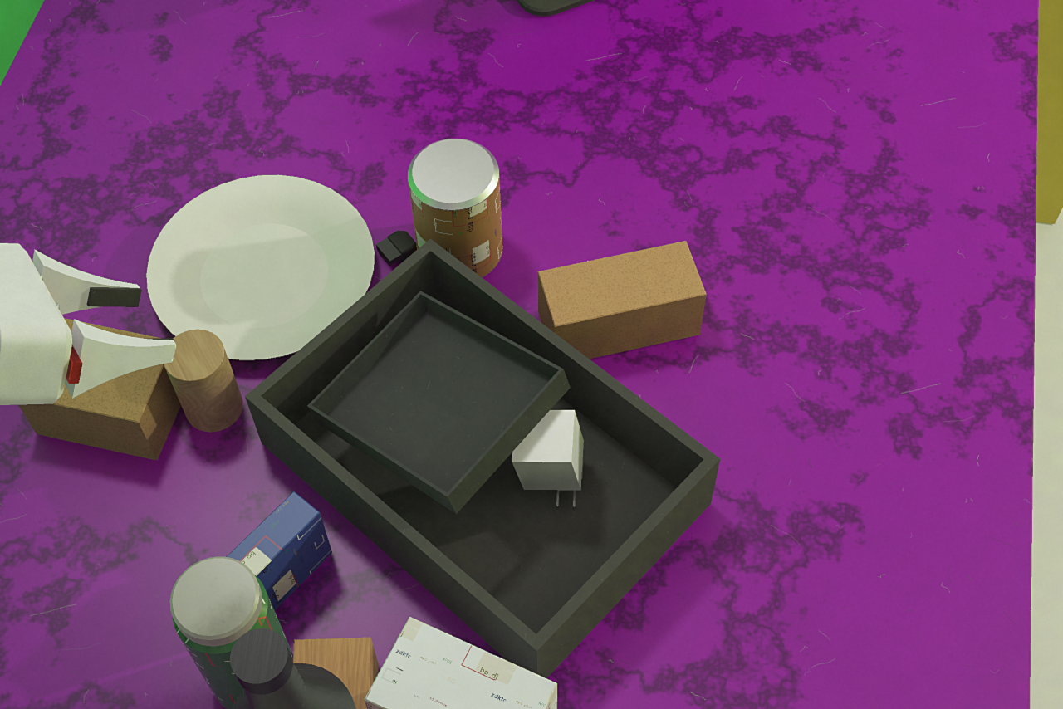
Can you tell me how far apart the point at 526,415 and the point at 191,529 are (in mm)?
283

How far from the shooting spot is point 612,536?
43.77 inches

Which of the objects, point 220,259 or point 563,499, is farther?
point 220,259

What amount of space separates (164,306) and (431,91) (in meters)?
0.33

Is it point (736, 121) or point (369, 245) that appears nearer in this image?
point (369, 245)

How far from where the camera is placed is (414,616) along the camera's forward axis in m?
1.08

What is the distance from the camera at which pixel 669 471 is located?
112.2 cm

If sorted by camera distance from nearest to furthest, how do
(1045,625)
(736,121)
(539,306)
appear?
(539,306)
(736,121)
(1045,625)

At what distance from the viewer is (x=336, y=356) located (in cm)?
115.3

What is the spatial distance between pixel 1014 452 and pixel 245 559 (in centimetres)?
60.3

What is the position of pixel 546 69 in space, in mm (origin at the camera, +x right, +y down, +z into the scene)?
(15, -270, 1372)

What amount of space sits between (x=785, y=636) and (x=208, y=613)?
0.42 m

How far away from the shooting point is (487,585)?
109.2 centimetres

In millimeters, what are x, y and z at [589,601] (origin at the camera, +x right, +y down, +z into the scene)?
(41, 174, 1018)

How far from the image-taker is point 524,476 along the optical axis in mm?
1094

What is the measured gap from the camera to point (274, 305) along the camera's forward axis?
122.8 centimetres

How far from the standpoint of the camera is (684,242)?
118.7cm
